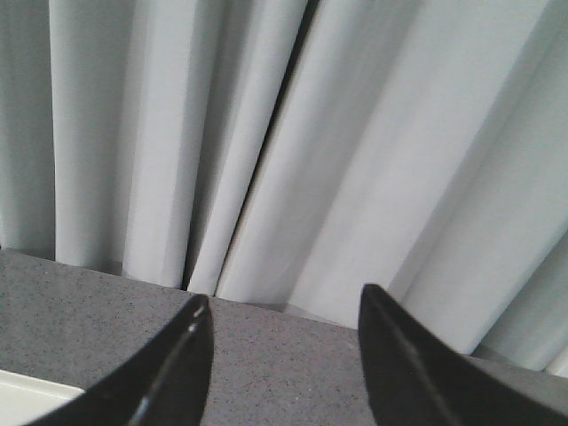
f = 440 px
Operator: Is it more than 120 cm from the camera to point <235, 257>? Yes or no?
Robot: no
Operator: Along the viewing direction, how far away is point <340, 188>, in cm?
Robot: 59.7 cm
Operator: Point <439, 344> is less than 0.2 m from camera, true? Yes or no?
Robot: yes
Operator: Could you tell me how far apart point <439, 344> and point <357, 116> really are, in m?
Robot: 0.472 m
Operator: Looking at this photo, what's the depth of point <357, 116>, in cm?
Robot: 53.1 cm
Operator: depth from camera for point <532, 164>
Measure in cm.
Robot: 53.8 cm
